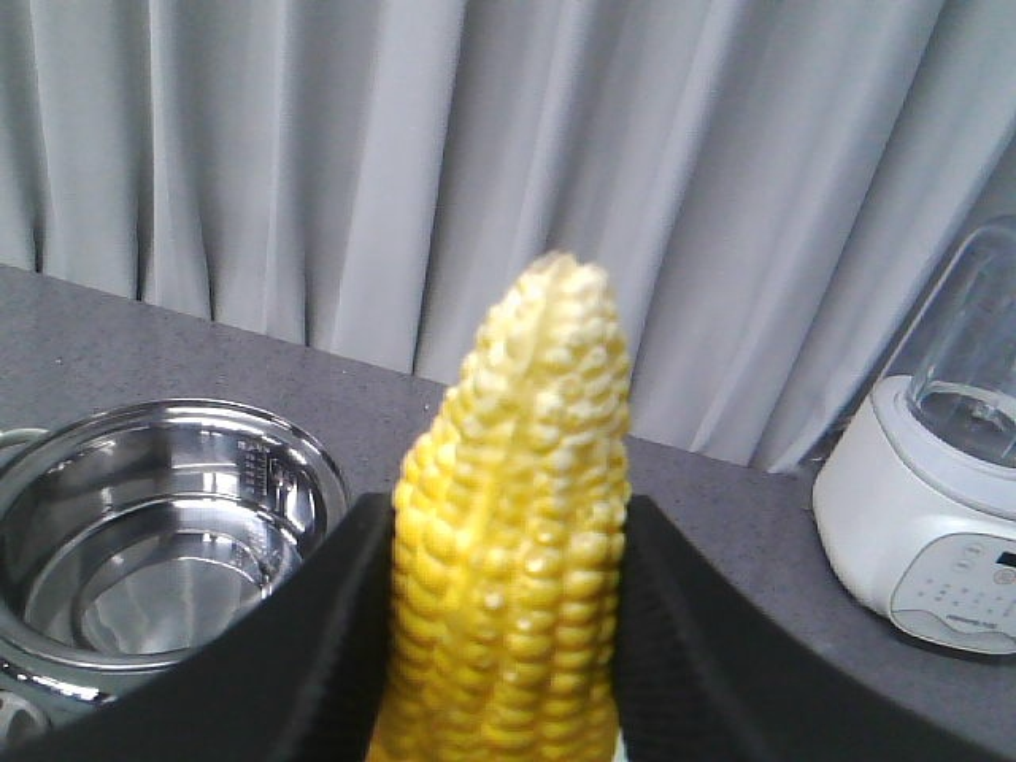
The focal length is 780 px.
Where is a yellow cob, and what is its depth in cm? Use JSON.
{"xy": [513, 491], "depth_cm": 10.3}
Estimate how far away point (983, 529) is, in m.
0.638
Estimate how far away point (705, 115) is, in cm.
70.8
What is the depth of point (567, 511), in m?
0.104
